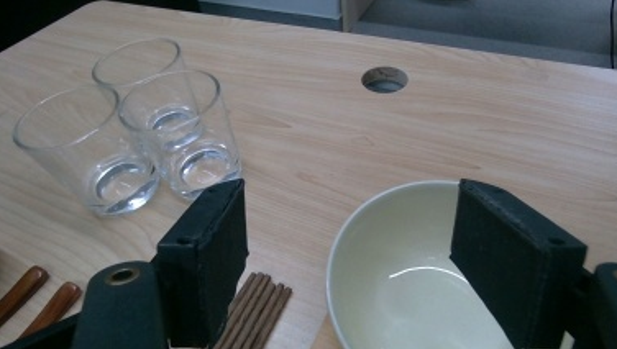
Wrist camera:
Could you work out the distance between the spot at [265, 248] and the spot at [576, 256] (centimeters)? Close to 22.1 centimeters.
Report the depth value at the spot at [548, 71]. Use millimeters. Its depth is about 364 millimeters.
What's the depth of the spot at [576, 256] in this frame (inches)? The spot at [576, 256] sits about 2.5 inches away.
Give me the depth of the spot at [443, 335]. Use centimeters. Depth: 20.2 centimeters.
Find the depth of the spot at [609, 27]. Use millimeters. Somewhere near 1394 millimeters.
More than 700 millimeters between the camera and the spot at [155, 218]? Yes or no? no
